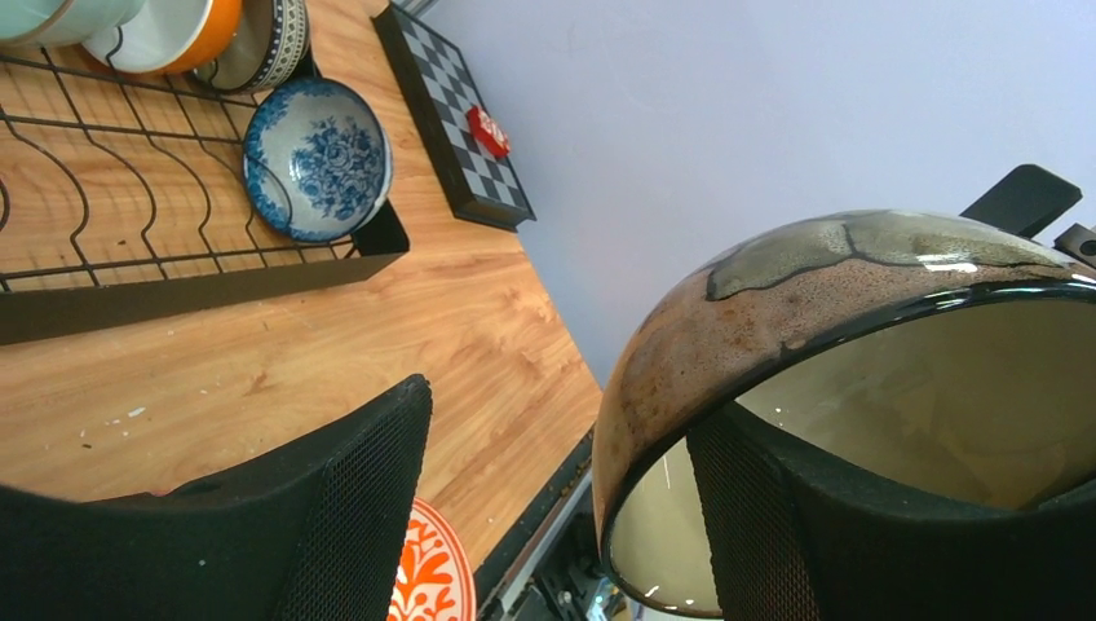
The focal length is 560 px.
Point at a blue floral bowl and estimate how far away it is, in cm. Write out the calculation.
Pixel: (317, 149)
Endpoints: (317, 79), (317, 241)
Size in pixels = 241 - 79 = 162 px
True size: about 11.9 cm
Depth = focal length * true size / size in pixels = 560 * 11.9 / 162 = 41.1 cm
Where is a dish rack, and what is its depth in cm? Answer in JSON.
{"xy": [138, 242], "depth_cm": 33.7}
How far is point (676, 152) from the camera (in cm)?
78.5
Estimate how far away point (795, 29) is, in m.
0.710
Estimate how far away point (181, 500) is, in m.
0.064
